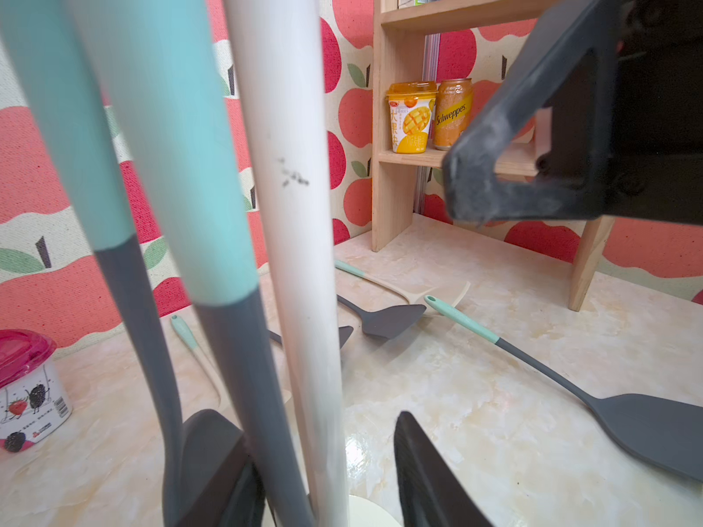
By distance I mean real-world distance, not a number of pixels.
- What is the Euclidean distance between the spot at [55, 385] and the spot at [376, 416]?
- Looks like 382 mm.
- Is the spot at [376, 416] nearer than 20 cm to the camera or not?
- no
